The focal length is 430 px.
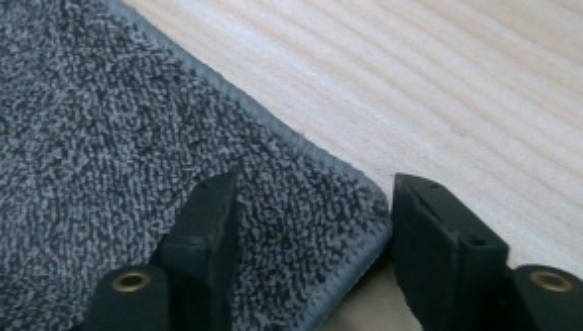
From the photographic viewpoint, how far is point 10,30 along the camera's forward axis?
11.9 cm

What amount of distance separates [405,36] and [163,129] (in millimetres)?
79

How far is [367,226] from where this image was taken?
0.304 ft

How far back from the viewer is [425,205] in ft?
0.26

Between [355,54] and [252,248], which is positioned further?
[355,54]

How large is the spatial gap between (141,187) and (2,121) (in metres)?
0.04

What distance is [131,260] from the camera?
0.309 ft

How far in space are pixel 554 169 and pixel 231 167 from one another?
0.294ft

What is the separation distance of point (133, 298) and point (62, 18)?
3.67 inches

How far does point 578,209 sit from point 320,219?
0.247 ft

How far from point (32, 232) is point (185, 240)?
0.163ft

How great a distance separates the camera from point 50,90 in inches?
4.35

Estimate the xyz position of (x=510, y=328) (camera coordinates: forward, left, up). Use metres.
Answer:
(0.065, -0.033, -0.025)

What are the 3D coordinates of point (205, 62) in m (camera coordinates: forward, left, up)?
(0.126, 0.025, 0.030)

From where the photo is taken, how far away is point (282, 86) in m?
0.13

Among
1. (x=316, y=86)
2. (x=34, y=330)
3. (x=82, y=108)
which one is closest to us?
(x=34, y=330)

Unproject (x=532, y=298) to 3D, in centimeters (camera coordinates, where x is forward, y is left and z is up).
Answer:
(6.2, -3.4, -1.9)

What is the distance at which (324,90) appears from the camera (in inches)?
5.06

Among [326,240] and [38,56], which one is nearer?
[326,240]

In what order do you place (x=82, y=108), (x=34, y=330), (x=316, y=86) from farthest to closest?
1. (x=316, y=86)
2. (x=82, y=108)
3. (x=34, y=330)

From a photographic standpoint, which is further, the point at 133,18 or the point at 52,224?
the point at 133,18

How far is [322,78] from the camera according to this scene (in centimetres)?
13.0

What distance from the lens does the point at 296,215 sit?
95 millimetres
